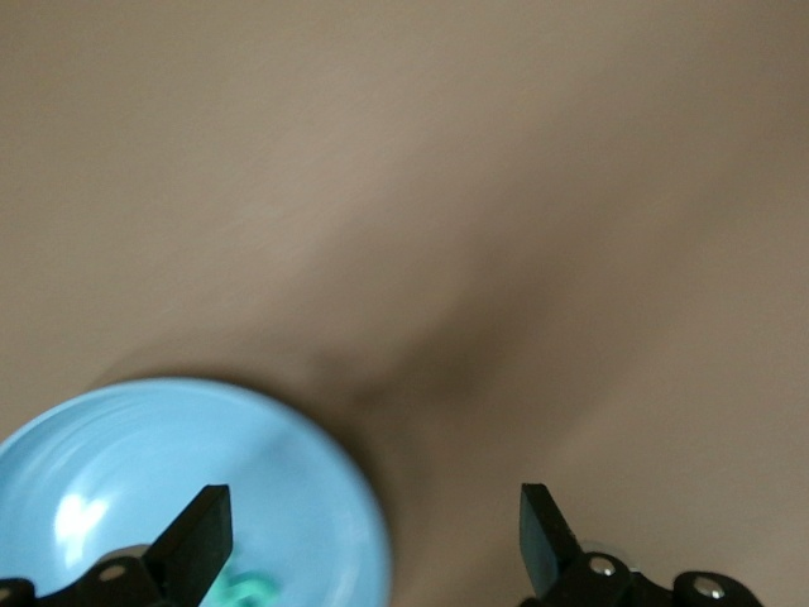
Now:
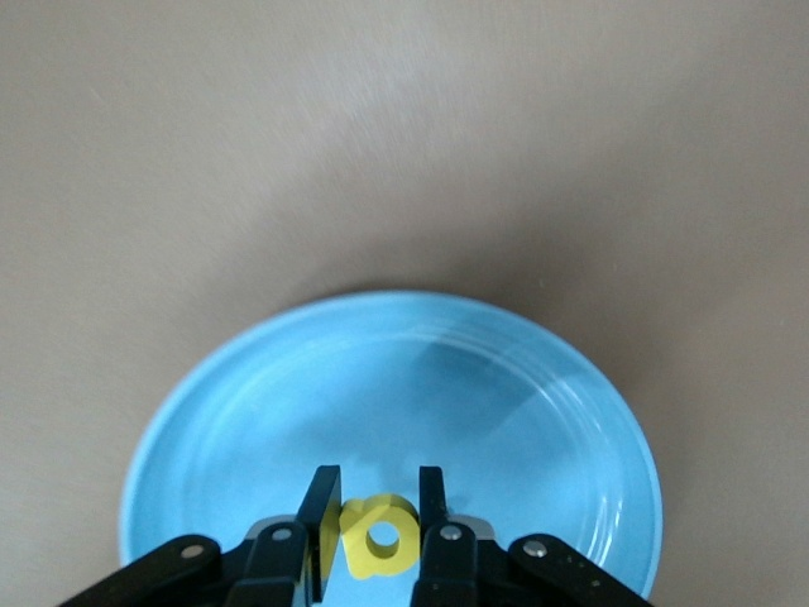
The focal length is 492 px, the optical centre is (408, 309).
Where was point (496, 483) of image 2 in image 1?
[256, 525]
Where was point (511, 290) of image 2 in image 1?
[257, 375]
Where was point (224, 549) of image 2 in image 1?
[41, 592]
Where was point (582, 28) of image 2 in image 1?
[289, 189]
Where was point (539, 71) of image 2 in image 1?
[261, 219]
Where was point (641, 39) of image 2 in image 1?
[334, 195]
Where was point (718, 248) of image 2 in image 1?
[413, 338]
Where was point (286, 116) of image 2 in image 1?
[77, 257]
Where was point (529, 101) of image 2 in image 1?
[256, 240]
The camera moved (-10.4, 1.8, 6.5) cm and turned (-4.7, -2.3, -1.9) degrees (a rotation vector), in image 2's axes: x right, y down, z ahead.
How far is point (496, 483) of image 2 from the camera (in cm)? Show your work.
Same point in image 1: (256, 525)
Lens distortion: small
Without the rotation = (256, 525) rotated by (4.7, 2.3, 1.9) degrees = (276, 472)
Disparity in x = 276 - 496 = -220 px
Pixels from centre = 276 - 408 = -132 px
Depth = (focal length · move right - pixels from centre · move ahead) / disparity = (492 · (-10.4) - (-132) · 6.5) / (-220) = (-5116.8 - (-858)) / (-220) = -4258.8 / (-220) = 19.4 cm
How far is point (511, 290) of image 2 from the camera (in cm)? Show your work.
Same point in image 1: (257, 375)
Lens distortion: small
Without the rotation = (257, 375) rotated by (4.7, 2.3, 1.9) degrees = (278, 329)
Disparity in x = 278 - 511 = -233 px
Pixels from centre = 278 - 408 = -130 px
Depth = (focal length · move right - pixels from centre · move ahead) / disparity = (492 · (-10.4) - (-130) · 6.5) / (-233) = (-5116.8 - (-845)) / (-233) = -4271.8 / (-233) = 18.3 cm
